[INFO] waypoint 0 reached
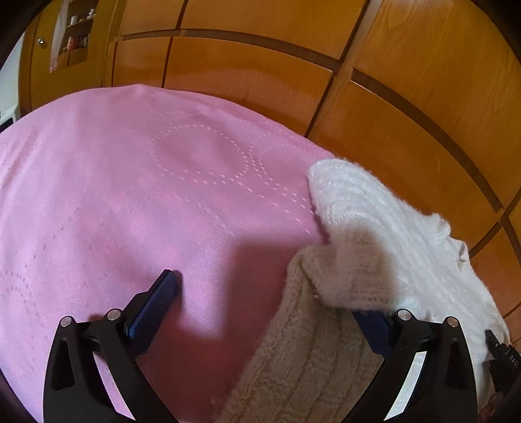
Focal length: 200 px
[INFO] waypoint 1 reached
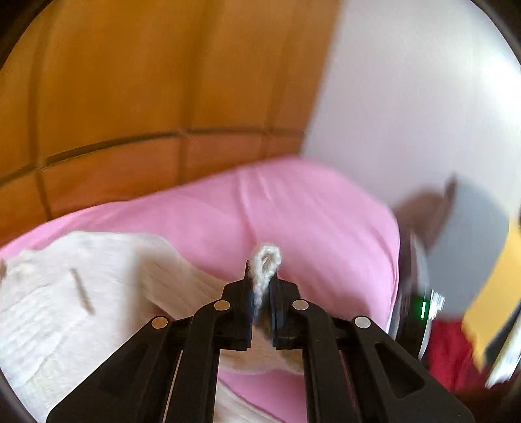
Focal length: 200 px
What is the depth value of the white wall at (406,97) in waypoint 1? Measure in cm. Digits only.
54.7

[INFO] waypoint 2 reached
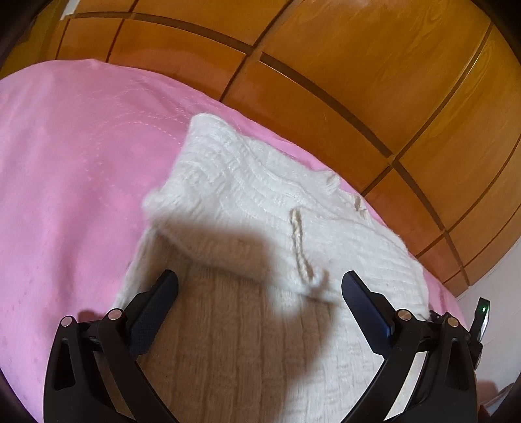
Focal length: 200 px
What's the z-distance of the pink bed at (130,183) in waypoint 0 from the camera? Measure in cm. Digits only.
12.9

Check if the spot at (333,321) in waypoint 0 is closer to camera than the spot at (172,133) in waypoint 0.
yep

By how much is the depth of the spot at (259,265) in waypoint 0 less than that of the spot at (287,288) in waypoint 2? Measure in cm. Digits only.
3.3

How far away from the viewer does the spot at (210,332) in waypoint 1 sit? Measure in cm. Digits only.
6.2

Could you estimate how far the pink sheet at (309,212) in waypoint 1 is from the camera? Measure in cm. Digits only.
55.8

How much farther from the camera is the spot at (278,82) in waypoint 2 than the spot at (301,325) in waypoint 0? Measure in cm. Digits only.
24.1

